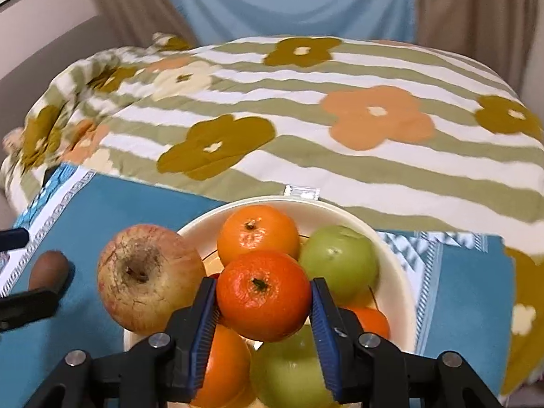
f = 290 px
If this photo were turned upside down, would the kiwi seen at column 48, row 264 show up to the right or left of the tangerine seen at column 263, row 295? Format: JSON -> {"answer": "right"}
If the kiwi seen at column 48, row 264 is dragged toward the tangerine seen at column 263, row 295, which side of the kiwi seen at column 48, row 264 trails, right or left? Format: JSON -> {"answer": "left"}
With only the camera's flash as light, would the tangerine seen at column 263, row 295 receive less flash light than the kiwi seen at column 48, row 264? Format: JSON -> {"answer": "no"}
